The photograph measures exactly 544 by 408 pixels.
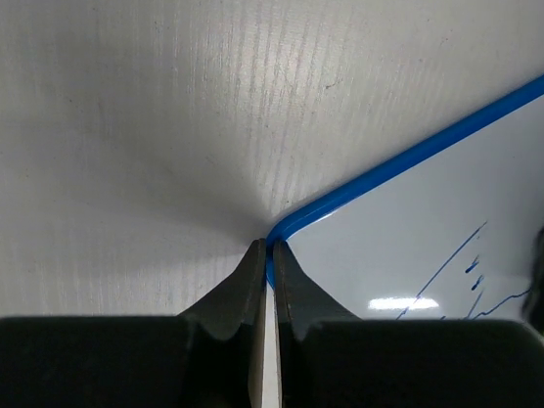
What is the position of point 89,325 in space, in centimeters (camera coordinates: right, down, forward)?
(-1.6, 1.1, 3.4)

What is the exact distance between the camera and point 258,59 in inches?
4.85

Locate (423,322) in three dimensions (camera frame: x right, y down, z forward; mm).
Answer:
(13, 10, 33)

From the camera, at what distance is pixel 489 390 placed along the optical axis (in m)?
0.03

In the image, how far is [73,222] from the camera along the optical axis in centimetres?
13.2

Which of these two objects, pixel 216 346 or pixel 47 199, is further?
pixel 47 199

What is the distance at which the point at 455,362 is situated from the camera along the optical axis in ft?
0.10

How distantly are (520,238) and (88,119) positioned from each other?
0.638 ft

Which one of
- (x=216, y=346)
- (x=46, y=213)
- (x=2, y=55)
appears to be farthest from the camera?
(x=46, y=213)

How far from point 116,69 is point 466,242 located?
6.36 inches

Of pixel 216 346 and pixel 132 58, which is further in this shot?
pixel 132 58

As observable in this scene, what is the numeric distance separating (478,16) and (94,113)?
5.30 inches

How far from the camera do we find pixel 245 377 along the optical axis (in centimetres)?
6.1

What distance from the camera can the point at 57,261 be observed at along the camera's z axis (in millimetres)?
136

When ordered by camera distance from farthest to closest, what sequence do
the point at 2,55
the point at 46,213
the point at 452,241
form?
the point at 452,241
the point at 46,213
the point at 2,55

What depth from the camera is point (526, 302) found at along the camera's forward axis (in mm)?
207

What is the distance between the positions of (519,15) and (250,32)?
9.9 cm

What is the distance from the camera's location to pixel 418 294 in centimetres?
18.5

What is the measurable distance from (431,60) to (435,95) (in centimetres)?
1.3

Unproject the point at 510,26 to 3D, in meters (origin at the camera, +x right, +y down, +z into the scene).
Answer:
(0.087, -0.065, 0.139)

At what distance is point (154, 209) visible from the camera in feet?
0.45

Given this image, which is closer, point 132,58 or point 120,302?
point 132,58
